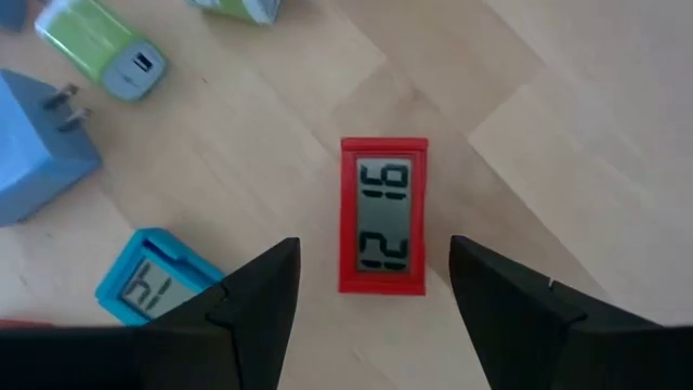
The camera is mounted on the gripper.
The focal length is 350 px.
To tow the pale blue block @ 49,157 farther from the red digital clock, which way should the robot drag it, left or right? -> Left
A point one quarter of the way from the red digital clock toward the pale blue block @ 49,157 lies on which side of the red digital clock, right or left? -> Left
